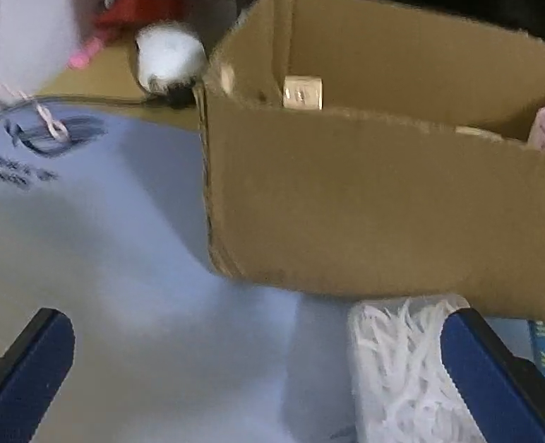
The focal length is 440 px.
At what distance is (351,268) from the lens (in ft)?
0.629

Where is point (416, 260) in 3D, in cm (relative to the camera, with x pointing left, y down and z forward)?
(-6.1, 1.7, 17.9)

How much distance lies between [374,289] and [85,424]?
146 millimetres

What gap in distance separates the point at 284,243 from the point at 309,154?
5.0 cm

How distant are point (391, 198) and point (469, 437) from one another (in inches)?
3.69

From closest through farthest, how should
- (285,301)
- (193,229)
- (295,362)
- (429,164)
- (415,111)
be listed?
1. (429,164)
2. (295,362)
3. (285,301)
4. (193,229)
5. (415,111)

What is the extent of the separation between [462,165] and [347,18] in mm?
158

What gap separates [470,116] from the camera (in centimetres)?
28.5

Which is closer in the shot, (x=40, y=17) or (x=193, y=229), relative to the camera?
(x=193, y=229)

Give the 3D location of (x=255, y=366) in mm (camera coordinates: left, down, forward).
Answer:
(8, 66, 192)

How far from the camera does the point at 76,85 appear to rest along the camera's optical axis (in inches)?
14.16

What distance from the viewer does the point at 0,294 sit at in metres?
0.204

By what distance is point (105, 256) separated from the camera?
0.750 feet

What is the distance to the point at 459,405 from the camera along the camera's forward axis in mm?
143

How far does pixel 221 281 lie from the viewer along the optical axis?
224 mm

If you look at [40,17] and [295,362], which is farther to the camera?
[40,17]

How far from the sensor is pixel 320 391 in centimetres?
18.5

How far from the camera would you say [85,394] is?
0.174 metres

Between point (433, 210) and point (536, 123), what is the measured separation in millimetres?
142

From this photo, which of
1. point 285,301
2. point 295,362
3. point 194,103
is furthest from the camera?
point 194,103

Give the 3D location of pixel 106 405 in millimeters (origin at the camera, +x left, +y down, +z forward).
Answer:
(73, 83, 172)

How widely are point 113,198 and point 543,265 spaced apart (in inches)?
9.49

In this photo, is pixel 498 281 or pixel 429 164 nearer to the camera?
pixel 429 164
